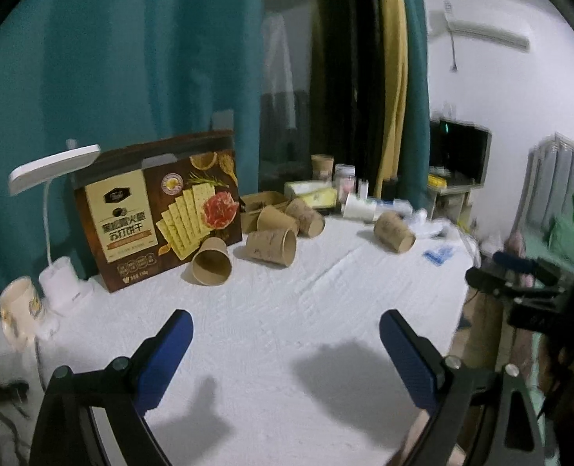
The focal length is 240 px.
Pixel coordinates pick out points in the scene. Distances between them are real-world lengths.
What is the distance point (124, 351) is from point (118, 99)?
473 mm

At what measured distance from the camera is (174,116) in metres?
0.486

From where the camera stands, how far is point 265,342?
310 millimetres

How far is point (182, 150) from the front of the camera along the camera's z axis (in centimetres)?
40.0

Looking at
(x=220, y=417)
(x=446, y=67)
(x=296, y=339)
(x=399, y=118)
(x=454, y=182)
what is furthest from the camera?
(x=446, y=67)

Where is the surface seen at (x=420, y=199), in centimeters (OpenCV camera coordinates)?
(68.9, -18.1, 110.6)

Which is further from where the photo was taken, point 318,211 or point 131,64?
point 318,211

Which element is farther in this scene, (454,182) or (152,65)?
(454,182)

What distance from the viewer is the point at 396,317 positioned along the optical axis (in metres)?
0.097

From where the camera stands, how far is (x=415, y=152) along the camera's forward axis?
1.033m

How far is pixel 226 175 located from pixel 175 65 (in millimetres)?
311

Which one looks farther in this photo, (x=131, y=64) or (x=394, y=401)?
(x=131, y=64)

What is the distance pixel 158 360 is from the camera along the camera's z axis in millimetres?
74

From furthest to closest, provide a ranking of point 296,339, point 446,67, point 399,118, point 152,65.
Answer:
point 446,67 → point 399,118 → point 152,65 → point 296,339

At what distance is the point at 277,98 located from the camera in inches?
53.61

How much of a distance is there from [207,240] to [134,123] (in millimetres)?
309

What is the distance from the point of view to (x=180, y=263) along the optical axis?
0.472 m

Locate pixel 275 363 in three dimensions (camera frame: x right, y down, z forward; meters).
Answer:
(-0.015, 0.169, 0.279)

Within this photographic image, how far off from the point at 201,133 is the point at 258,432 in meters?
0.486

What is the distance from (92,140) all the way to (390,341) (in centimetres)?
56.3

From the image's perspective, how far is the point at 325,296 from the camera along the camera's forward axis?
1.304 feet

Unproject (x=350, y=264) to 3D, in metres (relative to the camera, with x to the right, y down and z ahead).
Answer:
(0.130, 0.064, 0.481)

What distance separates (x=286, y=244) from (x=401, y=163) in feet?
3.056
